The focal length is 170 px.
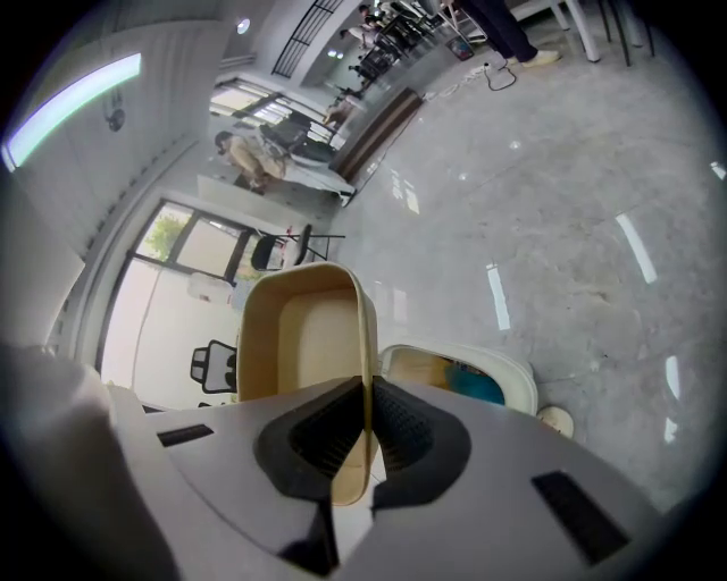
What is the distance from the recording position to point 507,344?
0.415m

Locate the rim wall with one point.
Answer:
(367, 339)

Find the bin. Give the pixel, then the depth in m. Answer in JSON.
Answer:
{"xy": [517, 381], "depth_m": 0.138}

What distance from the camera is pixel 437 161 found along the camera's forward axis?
84.3 cm

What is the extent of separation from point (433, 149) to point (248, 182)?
2.023 m

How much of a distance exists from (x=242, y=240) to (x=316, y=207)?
1142 mm

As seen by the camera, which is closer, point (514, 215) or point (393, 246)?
point (514, 215)

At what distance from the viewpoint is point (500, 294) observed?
468mm

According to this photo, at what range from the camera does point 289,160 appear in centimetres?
133.9

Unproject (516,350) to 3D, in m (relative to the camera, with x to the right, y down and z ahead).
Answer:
(0.422, 0.168, 0.389)

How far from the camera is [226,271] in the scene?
183.9 centimetres

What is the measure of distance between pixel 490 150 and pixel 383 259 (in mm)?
821

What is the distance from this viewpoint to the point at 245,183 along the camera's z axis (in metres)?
1.573

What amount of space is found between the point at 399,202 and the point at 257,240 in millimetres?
2157

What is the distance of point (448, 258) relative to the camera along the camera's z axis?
668 millimetres

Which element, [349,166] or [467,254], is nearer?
[467,254]

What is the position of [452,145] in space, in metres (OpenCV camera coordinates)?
(0.488, -0.853, 0.764)

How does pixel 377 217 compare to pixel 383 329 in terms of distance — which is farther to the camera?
pixel 377 217

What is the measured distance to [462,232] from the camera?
634 millimetres
